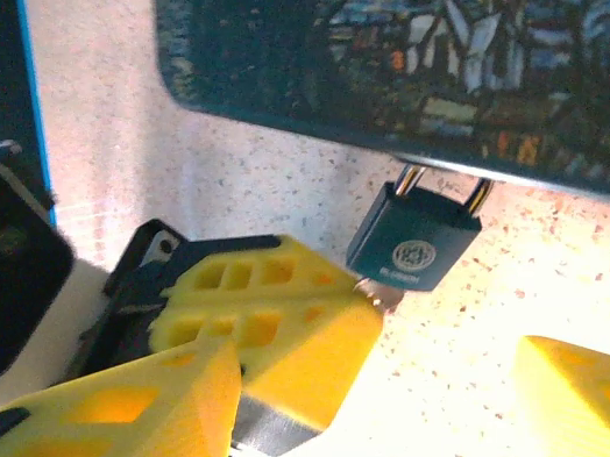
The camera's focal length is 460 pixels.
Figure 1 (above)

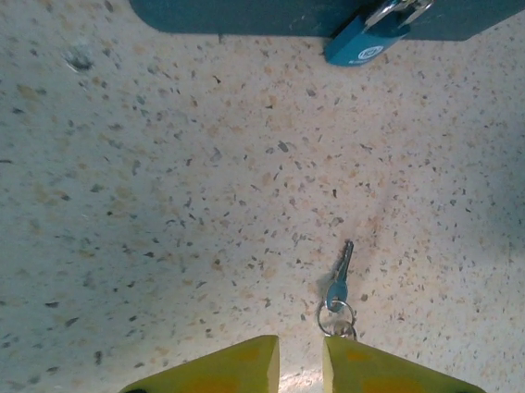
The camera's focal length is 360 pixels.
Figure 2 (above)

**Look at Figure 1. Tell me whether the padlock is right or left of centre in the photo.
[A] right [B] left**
A

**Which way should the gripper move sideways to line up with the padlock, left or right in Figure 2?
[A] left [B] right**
B

